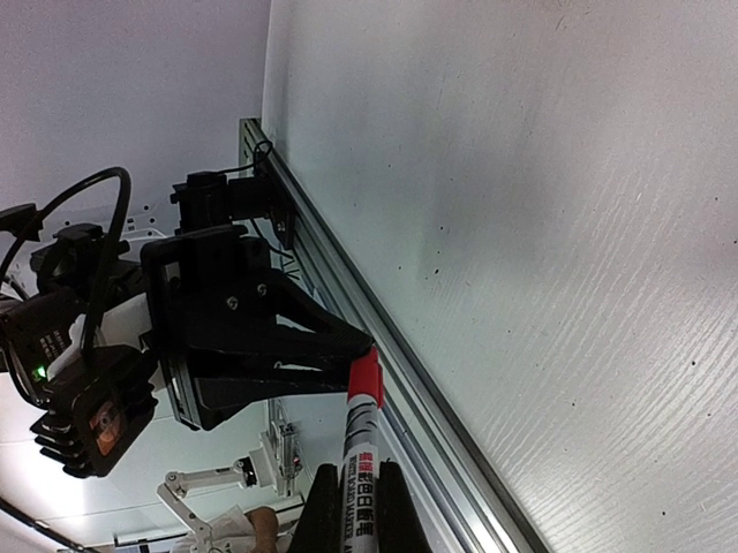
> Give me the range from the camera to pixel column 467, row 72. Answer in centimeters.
19.9 cm
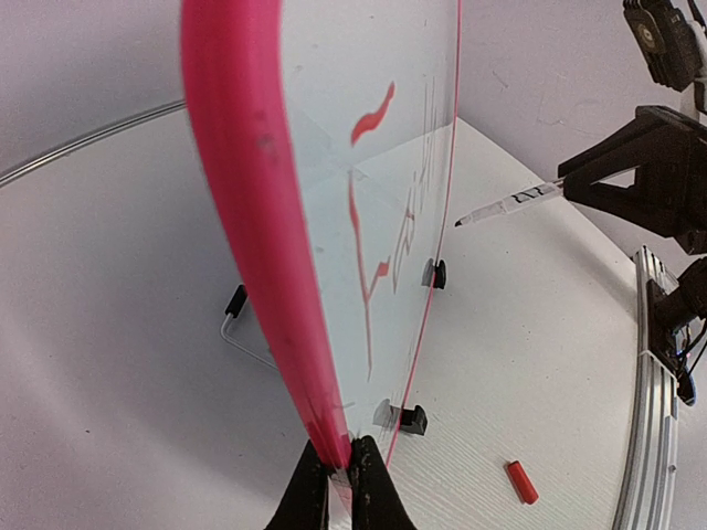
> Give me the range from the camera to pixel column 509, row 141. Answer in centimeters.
68.7 cm
